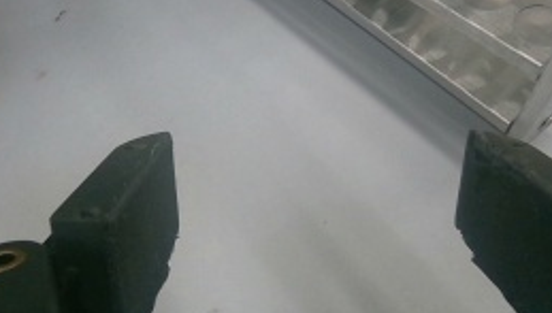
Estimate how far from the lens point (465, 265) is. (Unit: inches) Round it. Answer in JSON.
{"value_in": 6}
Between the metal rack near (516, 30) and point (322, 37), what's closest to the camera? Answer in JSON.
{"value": "metal rack near (516, 30)"}
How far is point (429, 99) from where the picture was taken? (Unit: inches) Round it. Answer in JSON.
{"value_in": 8}
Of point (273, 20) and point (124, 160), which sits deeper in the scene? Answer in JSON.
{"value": "point (273, 20)"}
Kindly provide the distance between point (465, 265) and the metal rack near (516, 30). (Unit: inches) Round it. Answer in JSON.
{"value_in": 3}
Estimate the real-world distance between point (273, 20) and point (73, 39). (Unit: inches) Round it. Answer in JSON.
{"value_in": 4}
